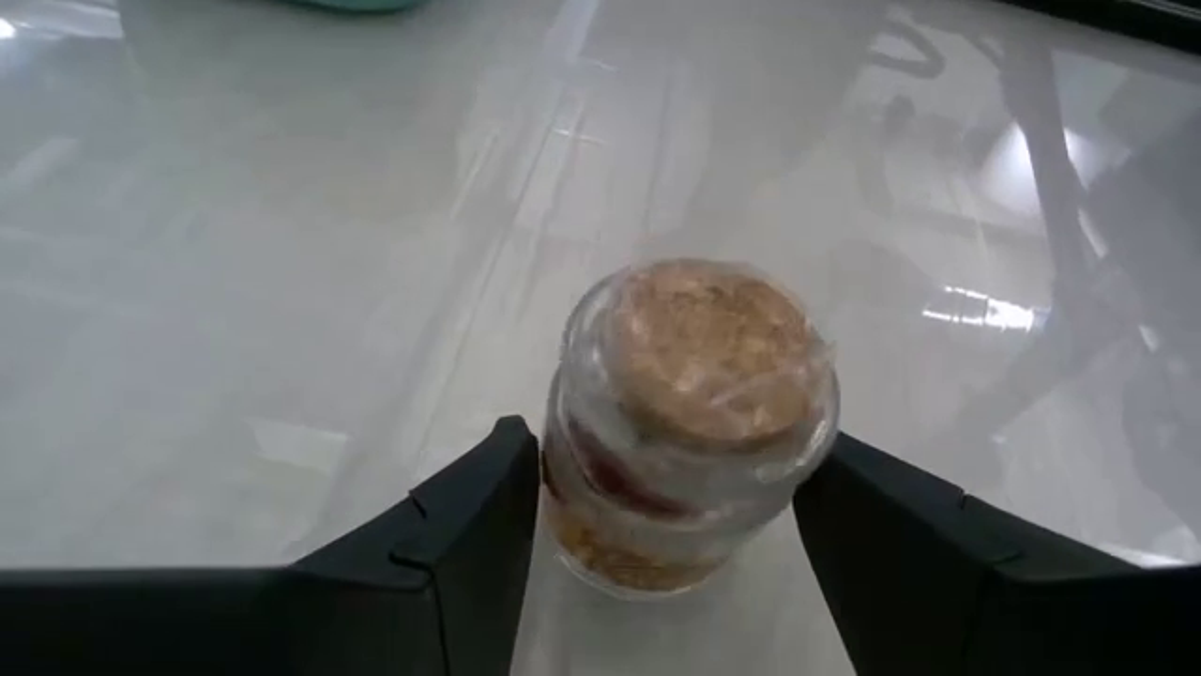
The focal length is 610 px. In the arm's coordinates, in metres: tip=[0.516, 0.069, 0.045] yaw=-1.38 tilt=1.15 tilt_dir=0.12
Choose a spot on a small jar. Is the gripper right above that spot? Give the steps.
Small jar: pixel (695, 402)
Spot straight below the gripper: (662, 449)
Error right in the picture ≈ -0.004 m
Error up in the picture ≈ -0.015 m (measured parallel to the ground, though from here the point appears above the landing spot)
Picture right, in the arm's axes = (cos(yaw), sin(yaw)) = (cos(-1.38), sin(-1.38)) = (0.190, -0.982)
Picture up, in the arm's axes = (-sin(yaw), cos(yaw)) = (0.982, 0.190)
Move = error right × picture right + error up × picture up = -0.004 × (0.190, -0.982) + (-0.015) × (0.982, 0.190) = (-0.015, 0.001) m
New position = tip + move = (0.516, 0.069) + (-0.015, 0.001) = (0.501, 0.070) m
Length of the move = √((-0.015)² + 0.001²) = 0.015 m
Lined up (within 0.02 m)? 0.015 < 0.02, so yes
